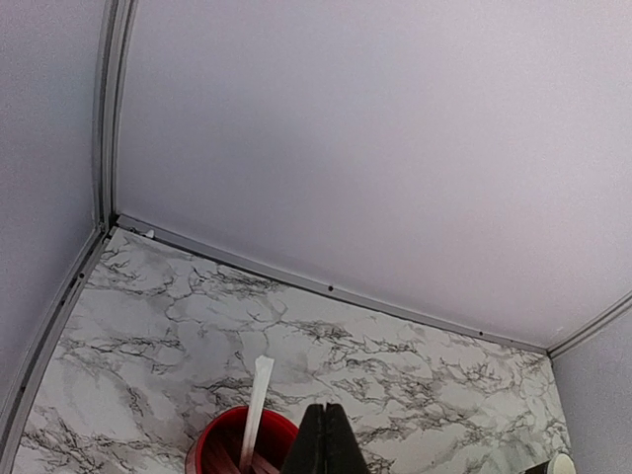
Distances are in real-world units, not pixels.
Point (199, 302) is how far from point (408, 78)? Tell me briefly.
About 422 millimetres.
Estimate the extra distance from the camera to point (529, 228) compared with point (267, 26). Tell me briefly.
189 millimetres, approximately.
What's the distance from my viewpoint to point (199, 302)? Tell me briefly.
I'd estimate 476 millimetres.
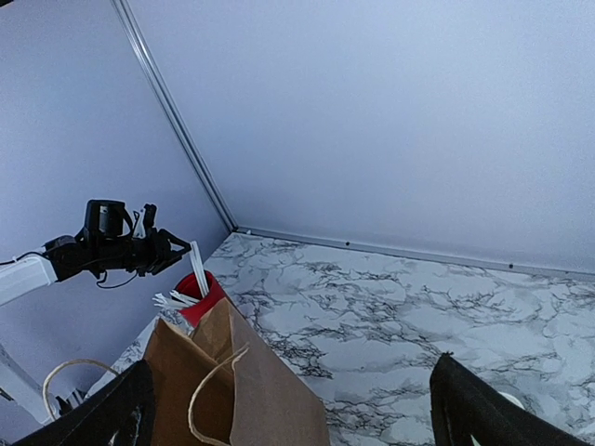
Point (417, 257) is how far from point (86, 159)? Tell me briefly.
About 850 millimetres.
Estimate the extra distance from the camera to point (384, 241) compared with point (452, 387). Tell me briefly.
676 millimetres, approximately.
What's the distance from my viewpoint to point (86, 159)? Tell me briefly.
I'd estimate 707 millimetres.
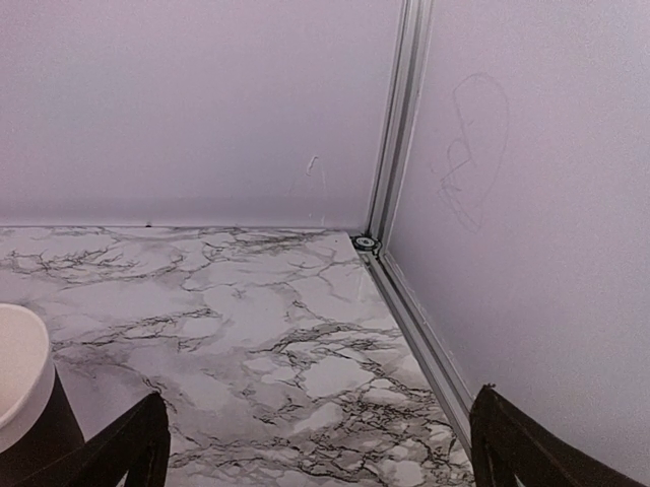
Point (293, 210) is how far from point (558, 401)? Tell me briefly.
About 416 millimetres.
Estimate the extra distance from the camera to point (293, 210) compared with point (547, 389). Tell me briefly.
301 millimetres, approximately.
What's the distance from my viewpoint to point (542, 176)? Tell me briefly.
I'd estimate 234 millimetres.
